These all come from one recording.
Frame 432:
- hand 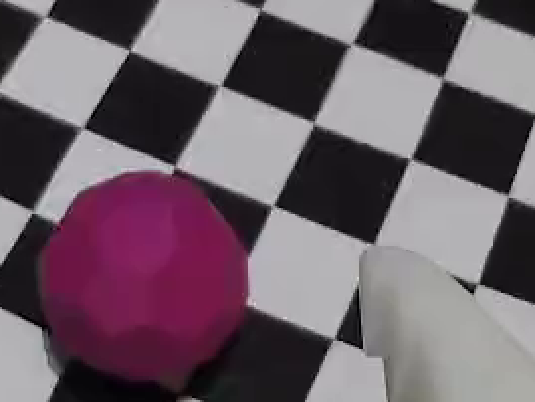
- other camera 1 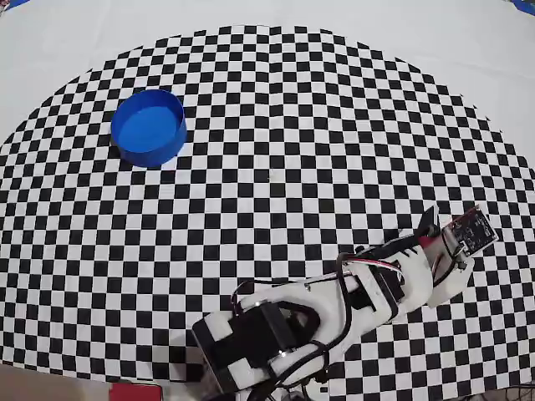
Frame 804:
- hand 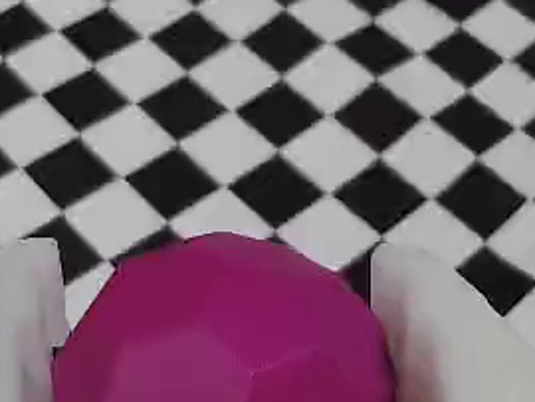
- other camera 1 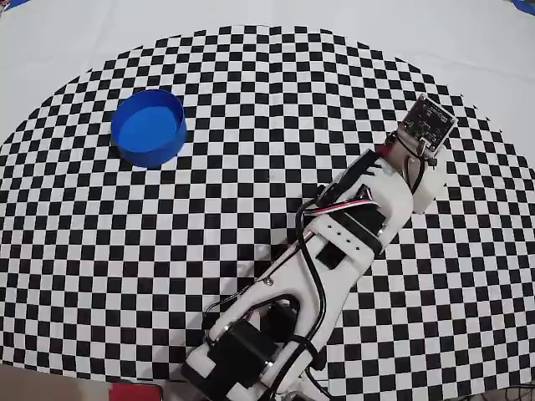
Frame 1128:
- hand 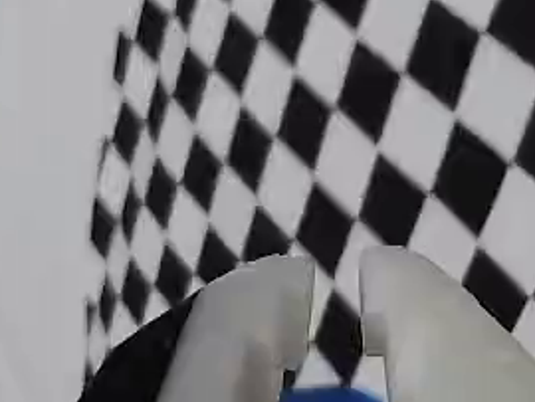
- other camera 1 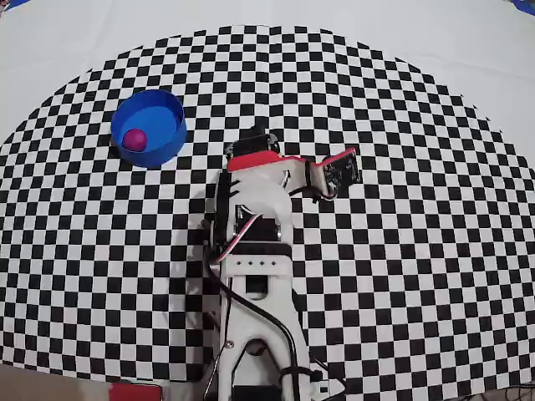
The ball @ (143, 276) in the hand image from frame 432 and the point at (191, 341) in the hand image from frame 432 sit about 0.013 meters from each other.
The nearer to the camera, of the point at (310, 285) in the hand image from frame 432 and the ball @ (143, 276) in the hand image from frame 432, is the ball @ (143, 276) in the hand image from frame 432.
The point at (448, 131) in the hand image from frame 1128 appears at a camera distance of 0.239 meters.
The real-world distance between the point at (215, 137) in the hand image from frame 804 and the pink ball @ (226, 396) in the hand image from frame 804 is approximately 0.210 meters.
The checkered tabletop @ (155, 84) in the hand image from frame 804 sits 0.318 meters from the camera.
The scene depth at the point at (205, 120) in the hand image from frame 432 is 0.209 meters.
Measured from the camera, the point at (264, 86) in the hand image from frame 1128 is 0.302 meters away.
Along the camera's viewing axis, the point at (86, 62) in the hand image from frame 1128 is 0.418 meters out.
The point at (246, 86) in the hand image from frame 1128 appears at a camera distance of 0.311 meters.
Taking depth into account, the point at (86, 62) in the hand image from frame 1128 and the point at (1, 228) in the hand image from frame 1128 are 0.127 meters apart.
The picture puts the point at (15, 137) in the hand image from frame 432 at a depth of 0.205 meters.
